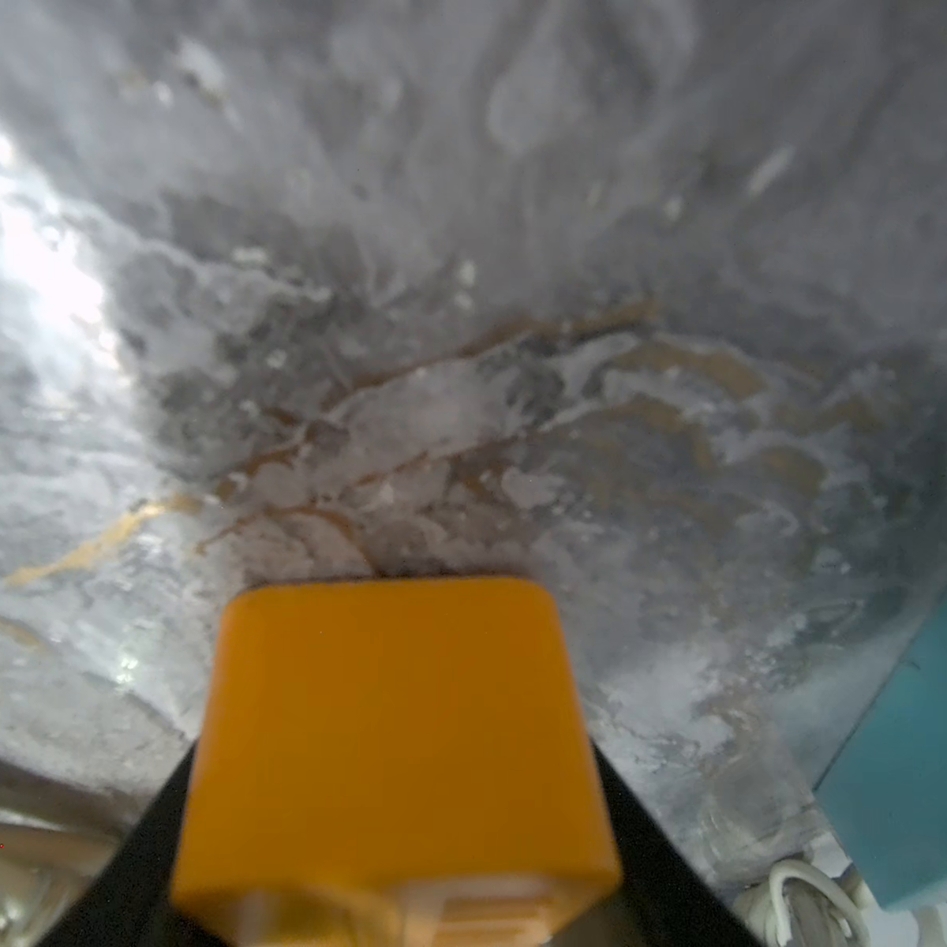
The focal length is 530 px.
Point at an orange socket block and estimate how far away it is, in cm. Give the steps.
Pixel: (394, 797)
Endpoints: (194, 762), (593, 762)
Size in the image = 593 - 194 = 399 px
Physical size ≈ 4.6 cm
Depth = focal length × physical size / size in the image = 530 × 4.6 / 399 = 6.1 cm
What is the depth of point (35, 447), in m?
0.05
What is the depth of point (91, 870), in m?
0.07
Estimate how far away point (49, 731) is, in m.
0.09
